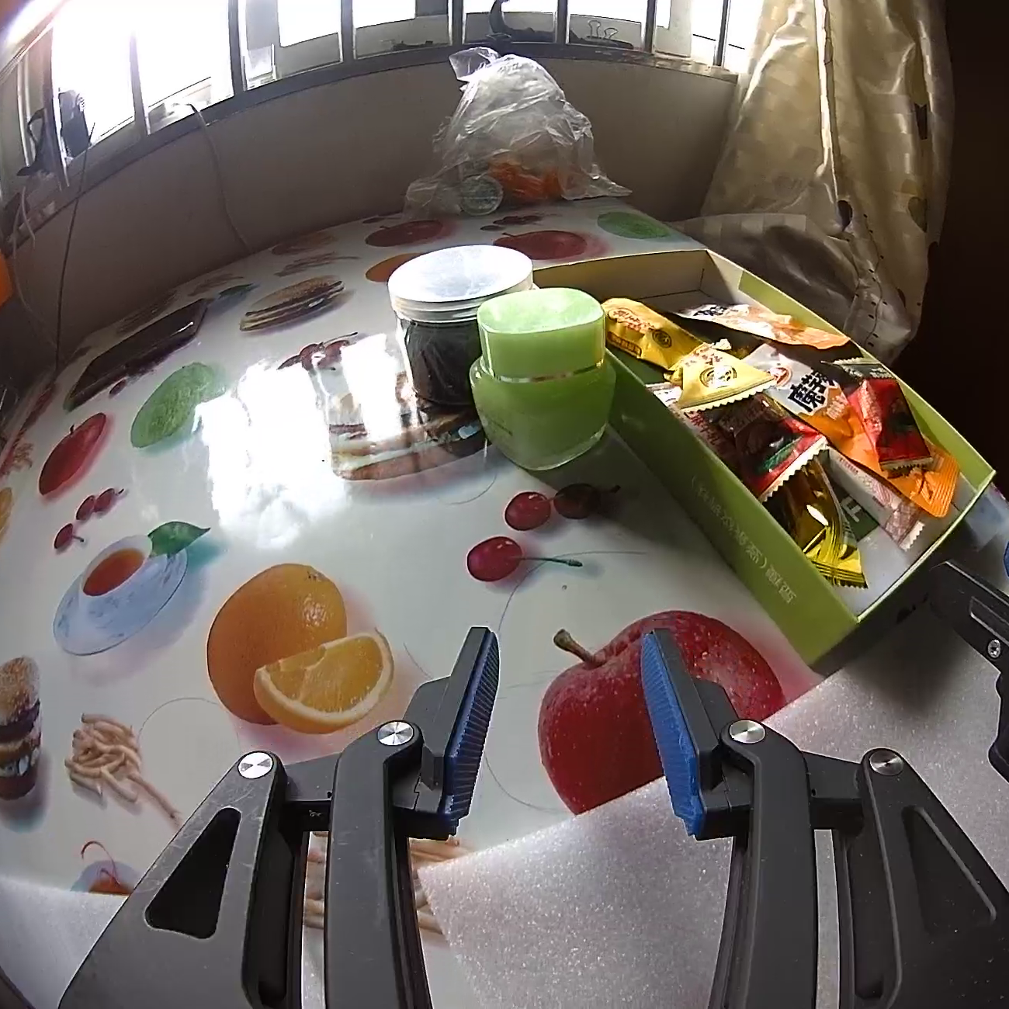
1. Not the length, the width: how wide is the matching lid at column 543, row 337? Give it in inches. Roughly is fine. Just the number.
2
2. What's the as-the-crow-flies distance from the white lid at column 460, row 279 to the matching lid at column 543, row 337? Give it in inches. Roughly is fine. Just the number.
3
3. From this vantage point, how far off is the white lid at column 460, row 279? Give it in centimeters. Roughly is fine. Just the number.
19
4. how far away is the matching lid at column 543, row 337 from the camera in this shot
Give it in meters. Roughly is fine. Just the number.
0.16
